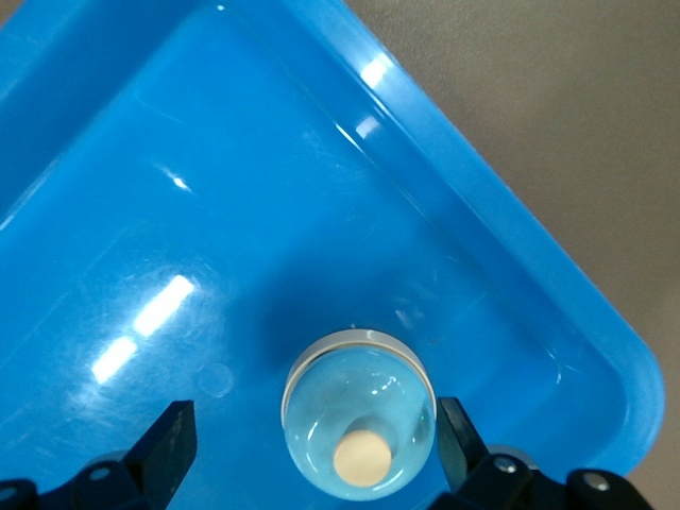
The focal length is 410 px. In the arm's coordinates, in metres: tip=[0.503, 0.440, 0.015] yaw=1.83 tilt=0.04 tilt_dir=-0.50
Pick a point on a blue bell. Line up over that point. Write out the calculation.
Blue bell: pixel (359, 412)
Going straight down, the gripper lands at: (315, 406)
Error right in the image ≈ 0.017 m
Error up in the image ≈ 0.007 m
Image right, in the arm's axes = (cos(yaw), sin(yaw)) = (cos(1.83), sin(1.83)) = (-0.256, 0.967)
Image up, in the arm's axes = (-sin(yaw), cos(yaw)) = (-0.967, -0.256)
Move = error right × image right + error up × image up = 0.017 × (-0.256, 0.967) + 0.007 × (-0.967, -0.256) = (-0.011, 0.015) m
Goal = tip + move = (0.503, 0.440) + (-0.011, 0.015) = (0.492, 0.455) m
Length of the move = √((-0.011)² + 0.015²) = 0.019 m
Lined up before moving (within 0.02 m)? 0.019 < 0.02, so yes
